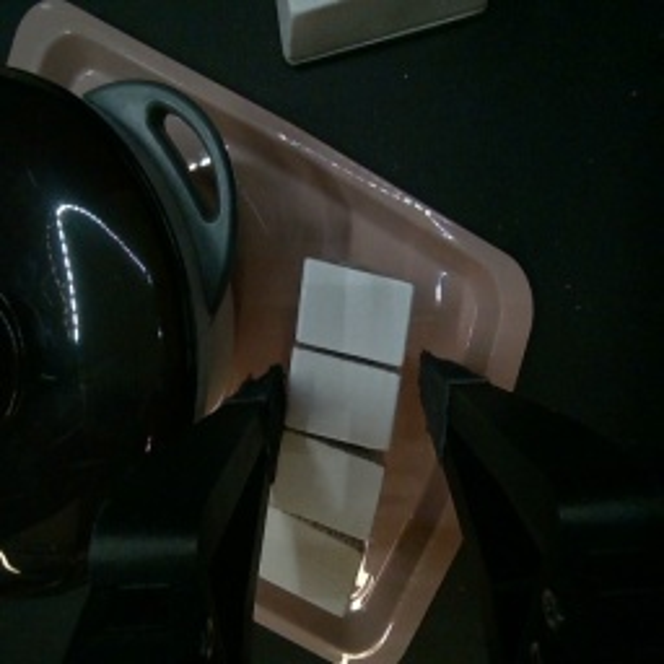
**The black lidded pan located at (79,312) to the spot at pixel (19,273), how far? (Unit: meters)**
approx. 0.016 meters

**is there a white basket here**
nope

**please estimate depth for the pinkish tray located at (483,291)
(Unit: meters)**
approx. 0.163 meters

